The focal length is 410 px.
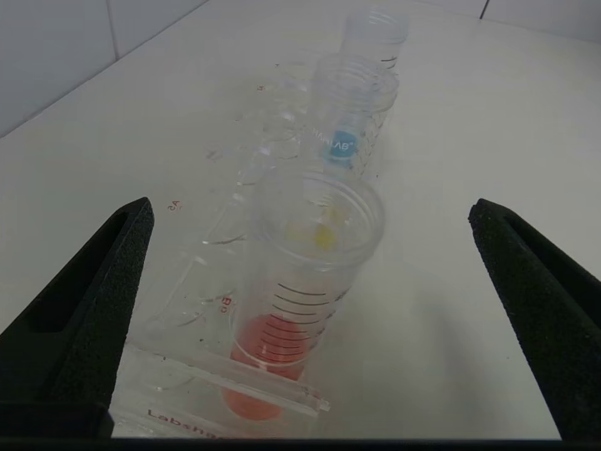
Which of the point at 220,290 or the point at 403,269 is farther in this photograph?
the point at 403,269

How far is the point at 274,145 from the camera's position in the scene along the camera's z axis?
33.3cm

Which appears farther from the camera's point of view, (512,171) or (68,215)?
(512,171)

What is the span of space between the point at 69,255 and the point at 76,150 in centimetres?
10.4

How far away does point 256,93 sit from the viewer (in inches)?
15.35

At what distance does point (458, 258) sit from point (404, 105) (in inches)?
8.00

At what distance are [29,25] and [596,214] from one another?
0.457 m

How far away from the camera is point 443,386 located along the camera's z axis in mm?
205

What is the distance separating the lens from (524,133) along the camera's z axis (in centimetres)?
40.6

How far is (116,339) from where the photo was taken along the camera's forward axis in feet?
0.299

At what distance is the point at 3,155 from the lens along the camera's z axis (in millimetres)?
276

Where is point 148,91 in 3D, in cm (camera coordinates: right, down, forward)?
(-14.1, -12.4, 36.5)

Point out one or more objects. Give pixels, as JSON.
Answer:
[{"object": "red tube", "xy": [296, 294]}]

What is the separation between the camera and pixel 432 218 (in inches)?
11.60

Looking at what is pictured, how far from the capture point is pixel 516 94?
47.0 centimetres

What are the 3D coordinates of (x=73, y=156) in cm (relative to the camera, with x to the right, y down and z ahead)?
(-16.7, -5.0, 28.6)

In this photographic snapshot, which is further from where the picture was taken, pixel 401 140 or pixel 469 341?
pixel 401 140

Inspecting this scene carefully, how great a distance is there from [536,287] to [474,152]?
30.5 cm
